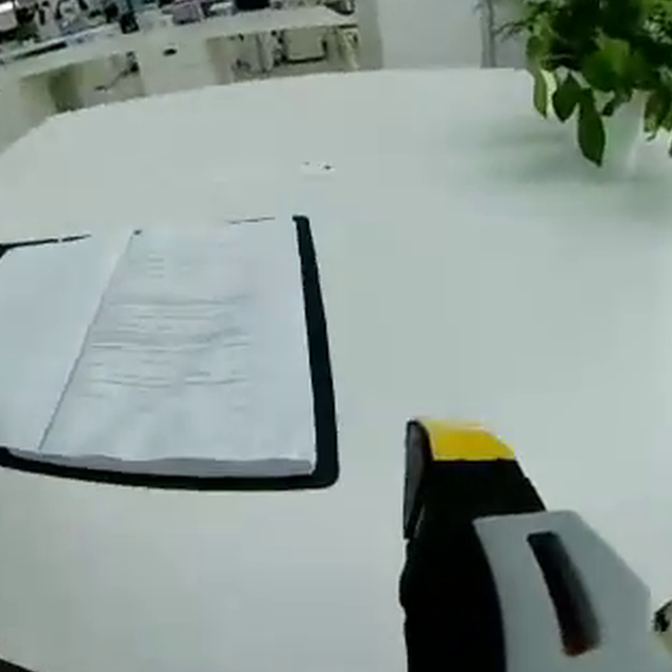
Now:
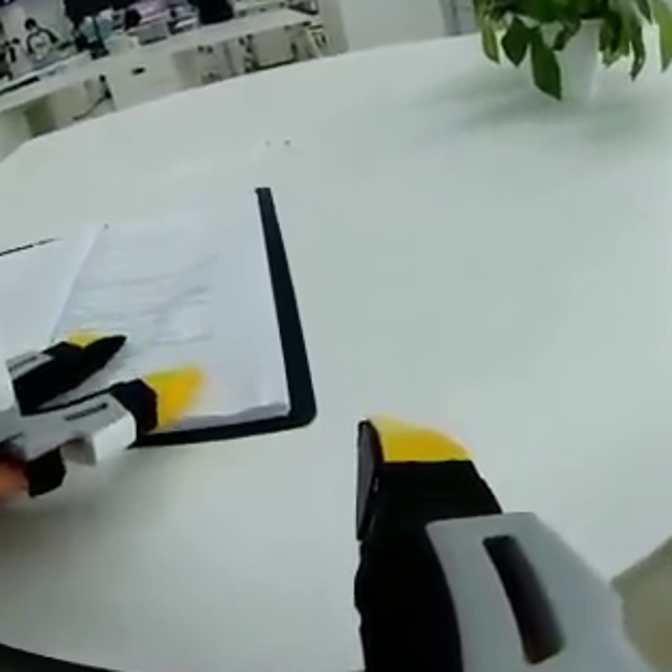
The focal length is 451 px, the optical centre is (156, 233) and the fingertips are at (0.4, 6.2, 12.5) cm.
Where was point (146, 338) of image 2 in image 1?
[176, 367]
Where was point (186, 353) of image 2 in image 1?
[216, 391]
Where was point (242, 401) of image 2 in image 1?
[271, 448]
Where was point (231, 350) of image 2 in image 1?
[261, 392]
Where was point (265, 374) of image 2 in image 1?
[294, 423]
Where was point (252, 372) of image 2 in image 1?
[281, 418]
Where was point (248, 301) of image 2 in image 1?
[281, 340]
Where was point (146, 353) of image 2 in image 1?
[176, 384]
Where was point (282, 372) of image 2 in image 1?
[311, 424]
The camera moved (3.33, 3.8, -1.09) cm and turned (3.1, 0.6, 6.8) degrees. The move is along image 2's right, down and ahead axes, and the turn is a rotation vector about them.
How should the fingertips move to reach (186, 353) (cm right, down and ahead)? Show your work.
Match in image 1: (216, 391)
Lens distortion: too large to triangulate
Depth by eye ≈ 30.0 cm
Right of the camera = (x − centre x) × depth ÷ focal length = (186 − 156) × 30.0 ÷ 451 = 2.0 cm
Down from the camera = (y − centre y) × depth ÷ focal length = (353 − 233) × 30.0 ÷ 451 = 8.0 cm
From the fingertips = (right, down, depth) − fingertips = (2.0, 8.0, 30.0) − (0.4, 6.2, 12.5) = (1.6, 1.8, 17.5) cm
Would the fingertips close on that exact spot? no
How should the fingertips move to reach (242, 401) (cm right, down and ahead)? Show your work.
Match in image 1: (271, 448)
Lens distortion: too large to triangulate
Depth by eye ≈ 24.9 cm
Right of the camera ≈ 5.0 cm
Down from the camera ≈ 9.8 cm
From the fingertips = (right, down, depth) − fingertips = (5.0, 9.8, 24.9) − (0.4, 6.2, 12.5) = (4.6, 3.6, 12.4) cm
Would the fingertips close on that exact spot? no
